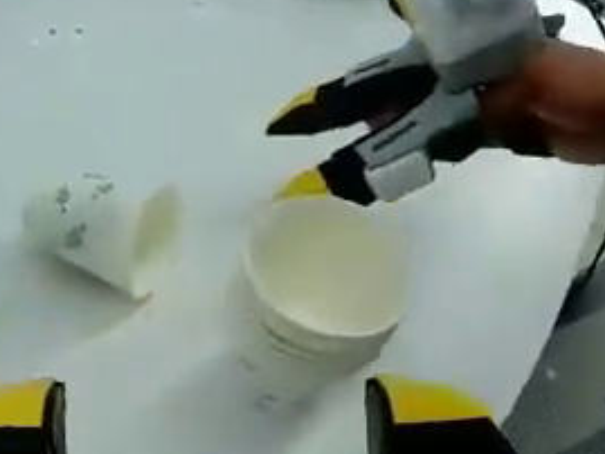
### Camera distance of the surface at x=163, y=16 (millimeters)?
584 millimeters

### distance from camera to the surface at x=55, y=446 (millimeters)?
80 millimeters

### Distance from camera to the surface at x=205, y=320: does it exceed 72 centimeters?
no

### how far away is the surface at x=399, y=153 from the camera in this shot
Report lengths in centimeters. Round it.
23 centimeters

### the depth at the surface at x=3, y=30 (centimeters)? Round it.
48 centimeters

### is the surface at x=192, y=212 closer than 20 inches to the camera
yes

